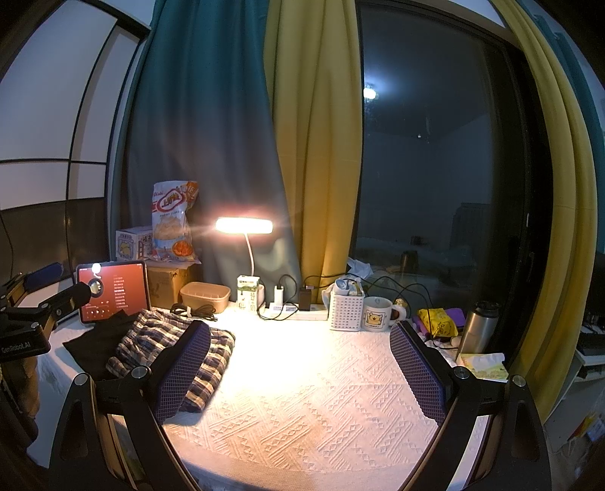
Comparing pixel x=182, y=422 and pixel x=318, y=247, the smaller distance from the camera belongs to pixel x=182, y=422.
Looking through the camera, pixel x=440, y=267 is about 0.83 m away.
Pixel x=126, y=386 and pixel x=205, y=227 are 0.74 m apart.
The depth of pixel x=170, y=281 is 0.63 m.
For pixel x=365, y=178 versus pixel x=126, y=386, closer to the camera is pixel x=126, y=386.
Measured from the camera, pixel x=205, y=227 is 0.73 m away.
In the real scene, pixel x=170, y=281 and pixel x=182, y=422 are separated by 0.45 m, point to point.
